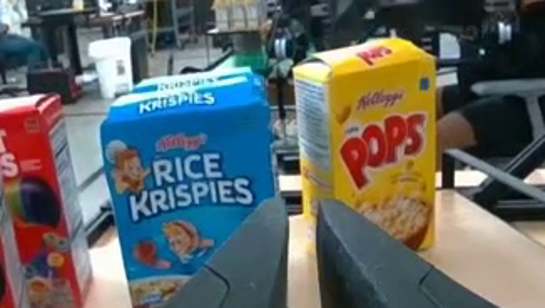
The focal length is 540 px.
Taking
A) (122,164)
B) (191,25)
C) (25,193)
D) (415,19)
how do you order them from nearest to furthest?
(122,164) → (25,193) → (415,19) → (191,25)

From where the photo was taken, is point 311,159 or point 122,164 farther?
point 311,159

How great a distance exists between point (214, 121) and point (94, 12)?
4.757m

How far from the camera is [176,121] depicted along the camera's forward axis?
232 millimetres

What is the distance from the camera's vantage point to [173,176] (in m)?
0.239

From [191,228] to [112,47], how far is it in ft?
15.249

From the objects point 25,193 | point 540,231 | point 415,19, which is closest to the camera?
point 25,193

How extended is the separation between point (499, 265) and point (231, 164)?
18.5 centimetres

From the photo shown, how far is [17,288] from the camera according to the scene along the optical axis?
0.772ft

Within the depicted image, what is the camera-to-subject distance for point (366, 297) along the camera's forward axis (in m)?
0.073

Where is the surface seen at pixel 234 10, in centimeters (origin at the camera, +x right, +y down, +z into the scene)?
(-13.9, -52.4, 196.1)

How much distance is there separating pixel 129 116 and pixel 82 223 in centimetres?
12.2

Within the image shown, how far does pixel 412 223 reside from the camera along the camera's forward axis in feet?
1.097

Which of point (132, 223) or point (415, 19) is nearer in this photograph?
point (132, 223)

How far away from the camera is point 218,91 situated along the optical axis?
24.3cm

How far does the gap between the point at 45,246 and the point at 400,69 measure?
0.217 metres

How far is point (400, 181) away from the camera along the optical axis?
0.323m

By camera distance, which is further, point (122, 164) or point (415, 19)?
point (415, 19)

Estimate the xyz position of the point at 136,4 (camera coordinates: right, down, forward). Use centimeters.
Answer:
(-119.9, -131.5, 466.7)

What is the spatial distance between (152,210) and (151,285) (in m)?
0.036

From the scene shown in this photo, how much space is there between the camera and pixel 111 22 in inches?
182.14

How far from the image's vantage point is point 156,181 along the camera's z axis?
0.782 ft

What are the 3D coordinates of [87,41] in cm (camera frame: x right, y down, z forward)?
(-165.6, -101.1, 475.6)
